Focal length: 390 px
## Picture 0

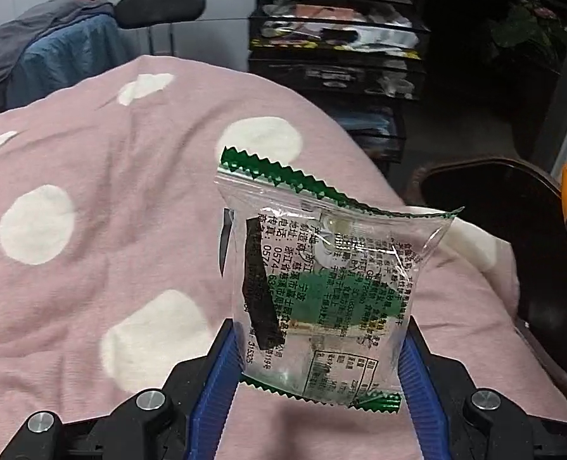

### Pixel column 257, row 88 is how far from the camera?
365 millimeters

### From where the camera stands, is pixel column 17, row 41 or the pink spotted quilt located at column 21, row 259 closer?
the pink spotted quilt located at column 21, row 259

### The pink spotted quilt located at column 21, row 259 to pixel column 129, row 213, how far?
93 millimeters

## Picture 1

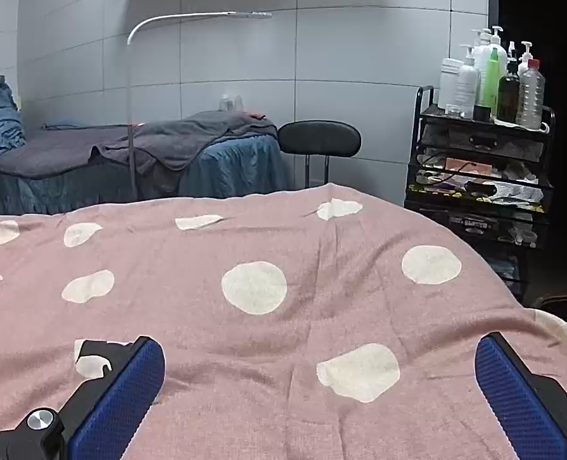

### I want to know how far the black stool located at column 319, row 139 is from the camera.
1383 millimeters

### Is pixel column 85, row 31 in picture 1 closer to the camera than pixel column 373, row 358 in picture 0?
nope

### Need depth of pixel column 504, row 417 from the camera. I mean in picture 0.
64 millimeters

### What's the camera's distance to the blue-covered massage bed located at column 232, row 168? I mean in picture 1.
1144 millimeters

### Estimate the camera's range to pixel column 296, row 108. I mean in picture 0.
343 millimeters

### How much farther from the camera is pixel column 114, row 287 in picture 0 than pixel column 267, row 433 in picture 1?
43 millimeters

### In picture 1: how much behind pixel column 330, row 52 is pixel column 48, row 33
658 millimeters

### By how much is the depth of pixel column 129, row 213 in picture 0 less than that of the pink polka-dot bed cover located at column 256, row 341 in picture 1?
56 millimeters

